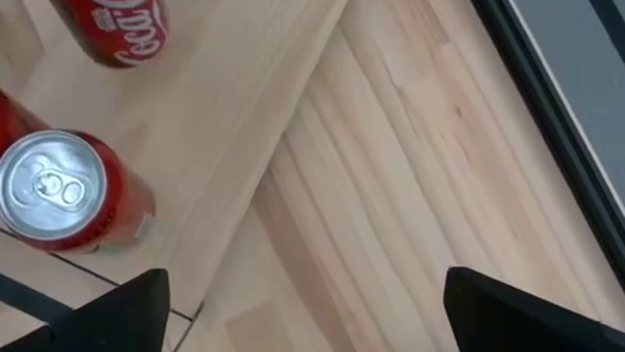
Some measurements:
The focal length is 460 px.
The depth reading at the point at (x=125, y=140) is 343 millimeters.
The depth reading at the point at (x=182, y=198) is 342 millimeters.
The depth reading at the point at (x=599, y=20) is 1514 millimeters.
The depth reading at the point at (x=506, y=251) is 424 millimeters.
